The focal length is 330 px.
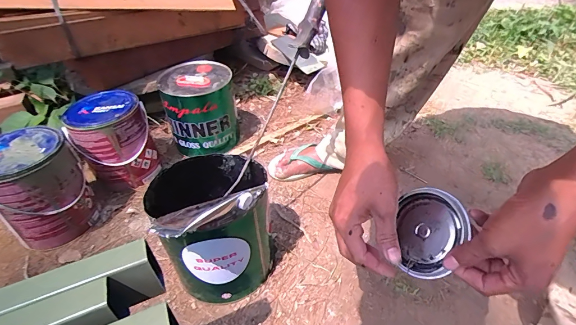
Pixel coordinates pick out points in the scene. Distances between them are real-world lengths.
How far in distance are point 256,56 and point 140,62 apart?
17.75 inches

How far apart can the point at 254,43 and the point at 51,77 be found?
673 mm

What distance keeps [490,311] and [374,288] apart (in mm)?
192

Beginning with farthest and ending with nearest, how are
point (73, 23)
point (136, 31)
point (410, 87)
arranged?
point (136, 31) > point (73, 23) > point (410, 87)

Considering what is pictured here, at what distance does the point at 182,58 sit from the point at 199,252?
2.341 ft

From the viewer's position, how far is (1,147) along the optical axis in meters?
0.653

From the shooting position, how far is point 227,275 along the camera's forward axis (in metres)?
0.544

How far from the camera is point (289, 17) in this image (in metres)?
1.398

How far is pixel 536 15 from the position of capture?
4.453 feet

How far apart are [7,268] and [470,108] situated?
1.270 m

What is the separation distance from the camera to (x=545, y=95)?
1107 mm

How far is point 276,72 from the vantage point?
1.224 metres

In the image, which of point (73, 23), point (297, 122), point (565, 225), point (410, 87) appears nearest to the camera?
point (565, 225)

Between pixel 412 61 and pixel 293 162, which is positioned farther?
pixel 293 162

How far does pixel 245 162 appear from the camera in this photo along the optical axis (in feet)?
1.986

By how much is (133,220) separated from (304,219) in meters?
0.387

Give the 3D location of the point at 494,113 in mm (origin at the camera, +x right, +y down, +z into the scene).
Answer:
(635, -149, 1021)

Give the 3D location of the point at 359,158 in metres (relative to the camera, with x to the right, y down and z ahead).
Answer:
(0.079, -0.004, 0.369)

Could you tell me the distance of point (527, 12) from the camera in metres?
1.387

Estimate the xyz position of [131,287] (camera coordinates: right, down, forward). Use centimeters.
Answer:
(-14.7, 11.7, 31.2)

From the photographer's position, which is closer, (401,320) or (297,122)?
(401,320)

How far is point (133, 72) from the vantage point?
36.16 inches
